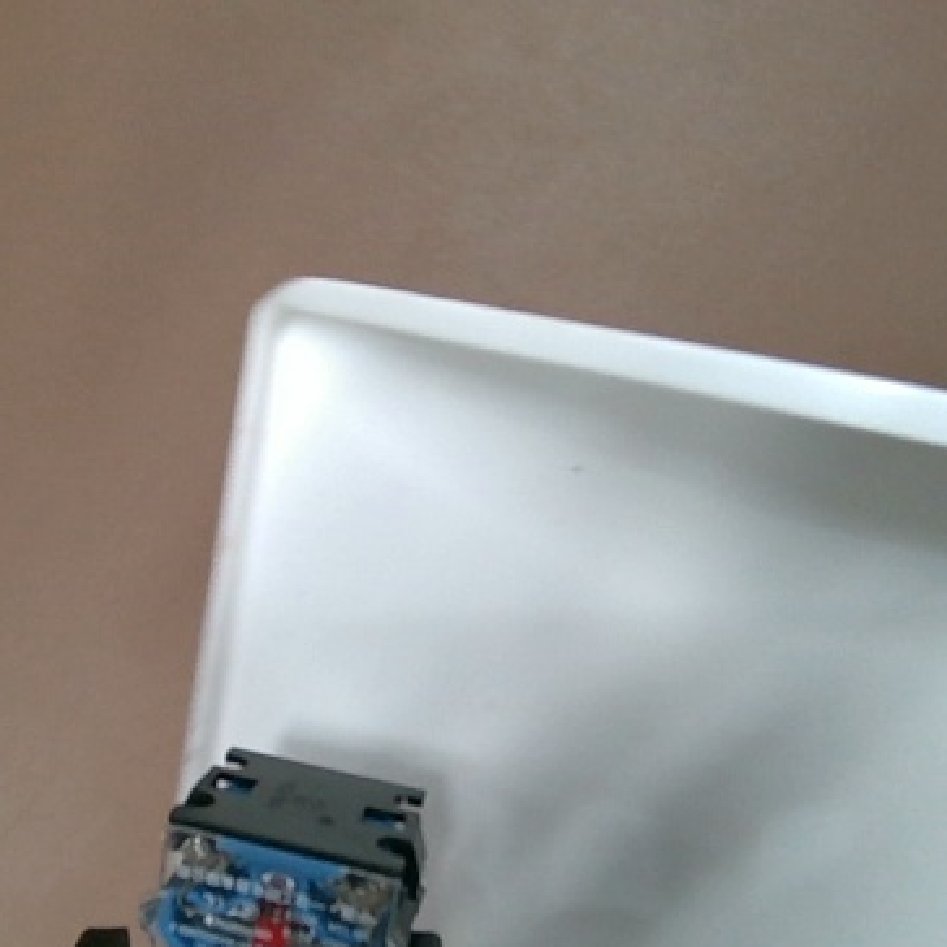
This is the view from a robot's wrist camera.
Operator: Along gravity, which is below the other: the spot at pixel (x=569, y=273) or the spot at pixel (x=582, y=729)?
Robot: The spot at pixel (x=569, y=273)
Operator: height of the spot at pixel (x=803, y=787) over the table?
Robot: 0.220 m
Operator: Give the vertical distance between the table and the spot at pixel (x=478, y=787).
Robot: 0.216 m
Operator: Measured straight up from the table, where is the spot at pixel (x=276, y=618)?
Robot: 0.218 m
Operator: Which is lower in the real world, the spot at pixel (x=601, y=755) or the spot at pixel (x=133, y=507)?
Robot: The spot at pixel (x=133, y=507)
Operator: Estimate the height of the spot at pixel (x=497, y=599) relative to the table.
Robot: 0.216 m
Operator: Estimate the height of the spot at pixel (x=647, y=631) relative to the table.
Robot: 0.218 m
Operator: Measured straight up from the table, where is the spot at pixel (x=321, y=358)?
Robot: 0.221 m
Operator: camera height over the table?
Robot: 0.380 m
